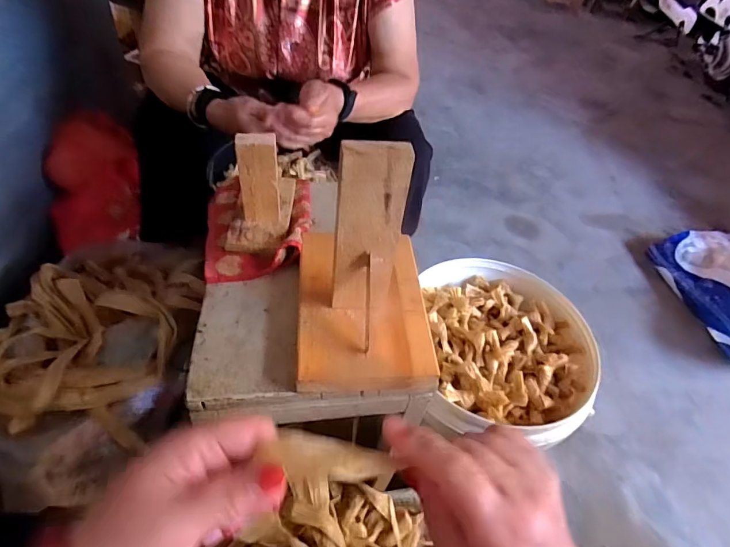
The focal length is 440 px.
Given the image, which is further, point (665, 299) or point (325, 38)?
point (665, 299)

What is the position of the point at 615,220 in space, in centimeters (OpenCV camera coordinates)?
(87.3, -18.3, 154.6)

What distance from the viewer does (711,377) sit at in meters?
1.106

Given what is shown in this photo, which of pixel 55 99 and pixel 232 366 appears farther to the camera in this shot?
pixel 55 99

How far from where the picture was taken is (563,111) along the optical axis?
6.862ft

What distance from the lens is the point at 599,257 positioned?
4.476 ft

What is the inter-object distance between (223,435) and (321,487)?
0.466 metres

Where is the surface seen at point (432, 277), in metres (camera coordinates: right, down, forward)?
(0.119, 0.007, 0.783)

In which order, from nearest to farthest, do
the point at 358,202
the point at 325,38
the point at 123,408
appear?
the point at 358,202 < the point at 123,408 < the point at 325,38

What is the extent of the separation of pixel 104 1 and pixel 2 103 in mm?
595

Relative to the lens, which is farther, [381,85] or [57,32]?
[57,32]

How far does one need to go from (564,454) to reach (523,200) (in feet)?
2.754

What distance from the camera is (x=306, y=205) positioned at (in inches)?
25.09

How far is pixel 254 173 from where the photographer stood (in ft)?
1.725

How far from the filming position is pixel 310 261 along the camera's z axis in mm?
534

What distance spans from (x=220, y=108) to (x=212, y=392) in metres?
0.428

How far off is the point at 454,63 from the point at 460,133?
82.2cm

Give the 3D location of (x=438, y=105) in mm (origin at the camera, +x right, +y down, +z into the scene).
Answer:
(333, -761, 2008)

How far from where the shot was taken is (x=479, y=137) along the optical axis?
188.6 cm

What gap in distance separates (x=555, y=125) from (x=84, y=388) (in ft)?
6.707

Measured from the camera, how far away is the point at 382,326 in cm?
47.2

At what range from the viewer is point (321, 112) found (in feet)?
1.982

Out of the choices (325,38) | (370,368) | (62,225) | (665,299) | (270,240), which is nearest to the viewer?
(370,368)
